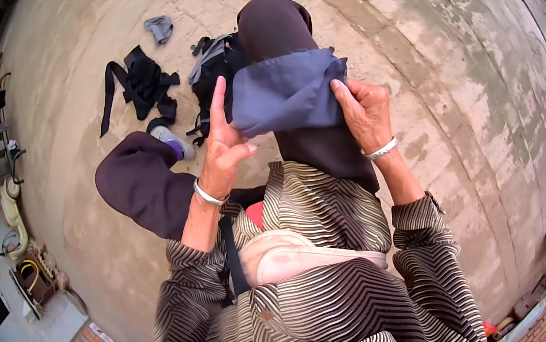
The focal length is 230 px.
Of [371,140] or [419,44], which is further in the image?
[419,44]

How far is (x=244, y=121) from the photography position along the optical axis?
0.297m

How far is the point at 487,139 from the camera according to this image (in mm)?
631

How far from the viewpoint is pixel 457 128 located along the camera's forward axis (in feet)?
2.155

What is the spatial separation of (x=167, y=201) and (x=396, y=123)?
757 millimetres

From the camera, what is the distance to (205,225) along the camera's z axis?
1.047 feet

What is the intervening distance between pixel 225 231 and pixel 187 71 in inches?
25.71

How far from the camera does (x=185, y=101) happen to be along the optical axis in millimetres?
784

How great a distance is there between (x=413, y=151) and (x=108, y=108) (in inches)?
52.71

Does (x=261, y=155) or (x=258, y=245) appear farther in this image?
(x=261, y=155)

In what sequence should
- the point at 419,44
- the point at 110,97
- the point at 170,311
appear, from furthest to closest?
the point at 110,97 > the point at 419,44 > the point at 170,311

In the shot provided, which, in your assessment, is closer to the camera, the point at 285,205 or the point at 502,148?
the point at 285,205

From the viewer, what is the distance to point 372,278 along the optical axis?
217mm

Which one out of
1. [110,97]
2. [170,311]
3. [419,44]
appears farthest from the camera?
[110,97]

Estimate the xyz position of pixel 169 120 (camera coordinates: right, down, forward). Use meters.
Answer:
(-0.400, -0.194, 0.786)

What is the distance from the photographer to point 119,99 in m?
0.813

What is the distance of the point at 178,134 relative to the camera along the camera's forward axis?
80.6 centimetres

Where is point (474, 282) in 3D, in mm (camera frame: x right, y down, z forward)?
(1244, 703, 841)

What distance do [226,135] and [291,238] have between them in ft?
0.549

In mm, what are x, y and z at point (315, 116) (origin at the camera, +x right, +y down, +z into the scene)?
(56, -73, 293)

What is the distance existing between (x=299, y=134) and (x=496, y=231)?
49.68 inches

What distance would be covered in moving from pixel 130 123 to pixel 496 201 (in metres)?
1.778

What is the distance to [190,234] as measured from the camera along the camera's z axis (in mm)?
316
